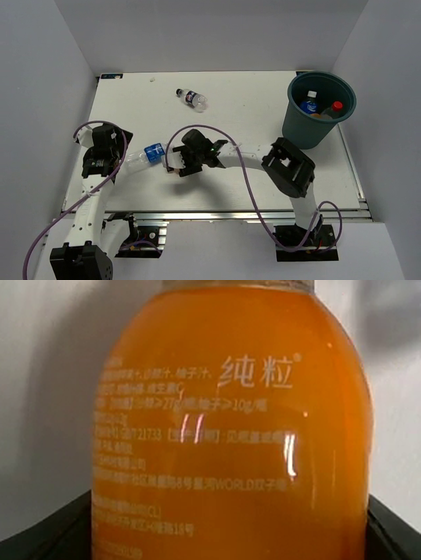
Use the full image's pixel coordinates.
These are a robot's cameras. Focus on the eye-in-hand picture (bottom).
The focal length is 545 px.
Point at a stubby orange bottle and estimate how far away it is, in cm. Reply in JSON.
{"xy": [226, 512], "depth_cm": 9.5}
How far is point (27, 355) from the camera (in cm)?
13.3
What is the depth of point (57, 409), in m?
0.140
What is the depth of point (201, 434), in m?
0.095
